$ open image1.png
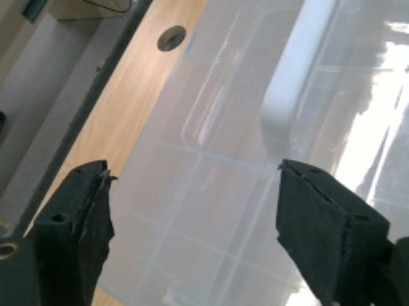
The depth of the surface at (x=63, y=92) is 63 inches.
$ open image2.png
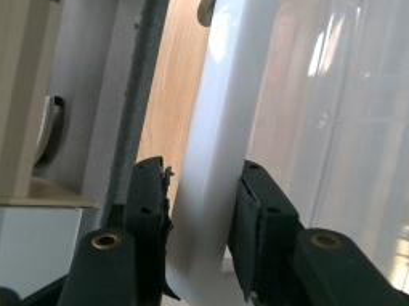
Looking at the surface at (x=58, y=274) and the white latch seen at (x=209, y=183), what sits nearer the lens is the white latch seen at (x=209, y=183).
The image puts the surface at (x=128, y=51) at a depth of 59 inches.
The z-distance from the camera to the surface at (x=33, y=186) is 61 inches.
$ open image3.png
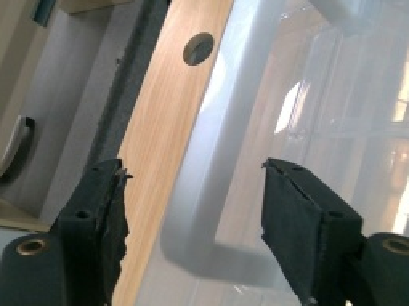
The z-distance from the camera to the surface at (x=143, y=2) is 61 inches.
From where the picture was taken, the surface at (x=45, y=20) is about 52 inches away.
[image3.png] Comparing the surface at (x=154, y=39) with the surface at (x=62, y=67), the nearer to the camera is the surface at (x=154, y=39).
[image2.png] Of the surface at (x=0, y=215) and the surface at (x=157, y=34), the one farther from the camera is the surface at (x=157, y=34).
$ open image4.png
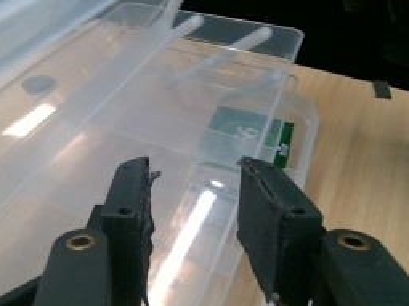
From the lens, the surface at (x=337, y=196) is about 15 inches away.
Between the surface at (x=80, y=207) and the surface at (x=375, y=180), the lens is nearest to the surface at (x=80, y=207).
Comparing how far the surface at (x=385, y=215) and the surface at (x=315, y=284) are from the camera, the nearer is the surface at (x=315, y=284).
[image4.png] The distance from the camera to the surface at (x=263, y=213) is 3 inches.
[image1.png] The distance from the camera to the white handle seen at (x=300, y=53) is 6 inches.
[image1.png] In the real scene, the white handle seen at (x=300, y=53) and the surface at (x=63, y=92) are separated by 65 inches, point to point.
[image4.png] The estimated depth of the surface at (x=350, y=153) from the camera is 17 inches.
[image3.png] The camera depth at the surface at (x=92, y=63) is 65 inches.
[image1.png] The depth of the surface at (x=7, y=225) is 54 inches.
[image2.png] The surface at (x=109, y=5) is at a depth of 65 inches.
